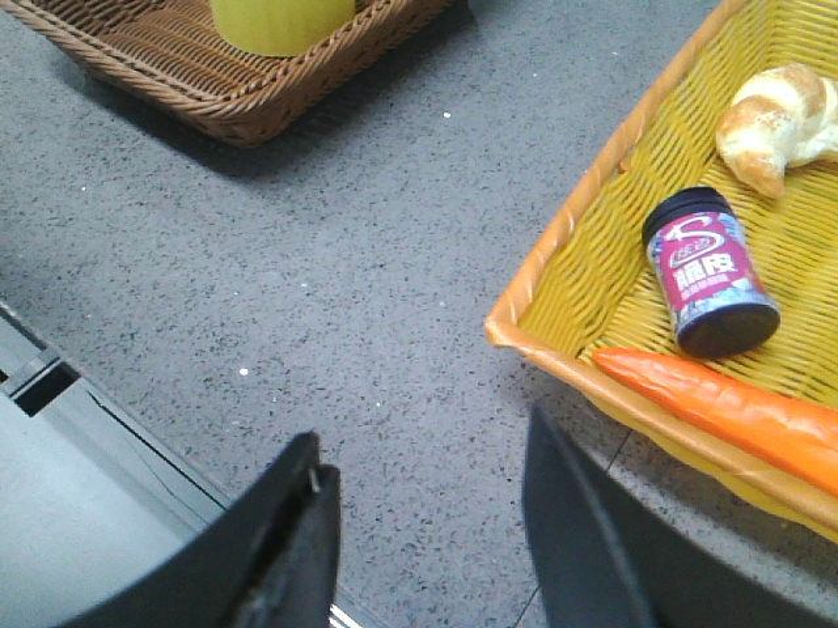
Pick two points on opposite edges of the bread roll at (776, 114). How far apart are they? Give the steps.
Actual size ≈ 6.2 cm
Edges: (753, 77), (806, 163)
Size in the image = √((806 − 753)² + (163 − 77)²) = 101 px
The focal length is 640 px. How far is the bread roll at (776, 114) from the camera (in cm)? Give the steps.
Distance from the camera = focal length × actual size ÷ size in the image = 640 × 6.2 ÷ 101 = 39.3 cm
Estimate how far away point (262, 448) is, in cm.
31.2
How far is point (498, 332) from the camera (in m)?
0.27
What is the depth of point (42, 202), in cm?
41.0
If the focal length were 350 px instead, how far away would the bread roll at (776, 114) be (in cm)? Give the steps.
Distance from the camera = focal length × actual size ÷ size in the image = 350 × 6.2 ÷ 101 = 21.5 cm
